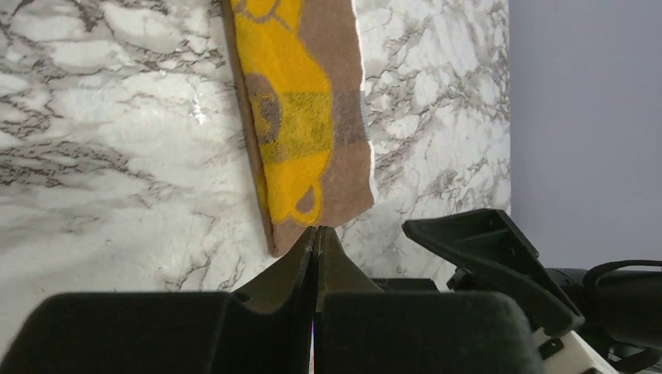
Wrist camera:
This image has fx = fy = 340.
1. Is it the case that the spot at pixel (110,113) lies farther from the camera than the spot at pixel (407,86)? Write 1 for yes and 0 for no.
0
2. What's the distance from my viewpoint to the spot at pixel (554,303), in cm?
21.3
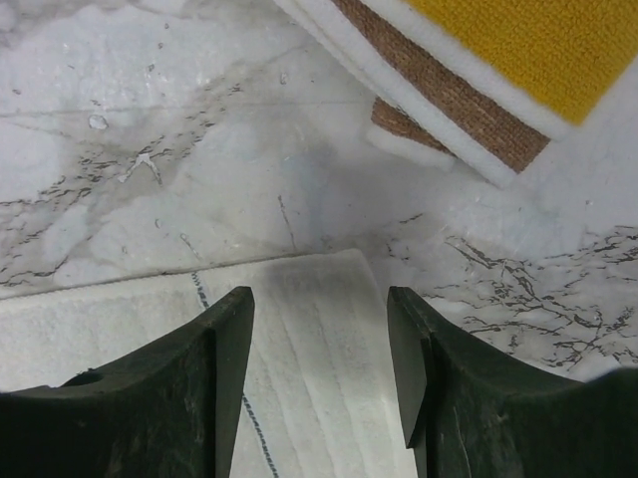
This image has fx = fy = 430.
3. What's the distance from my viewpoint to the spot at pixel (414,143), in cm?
12.4
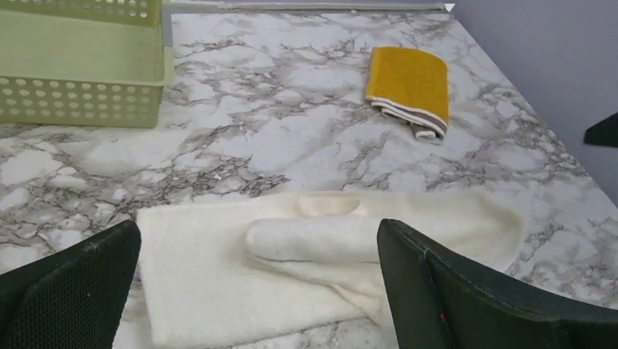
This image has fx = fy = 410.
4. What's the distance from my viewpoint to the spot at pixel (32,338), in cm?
7.9
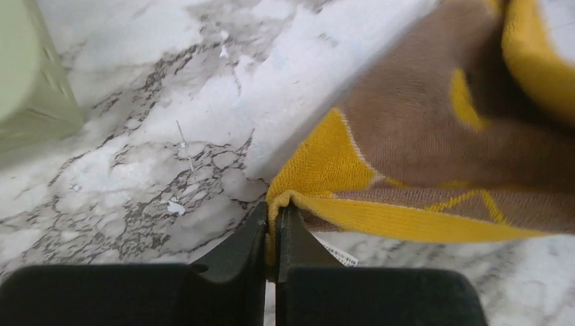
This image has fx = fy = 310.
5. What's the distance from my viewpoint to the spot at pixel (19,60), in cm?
7.3
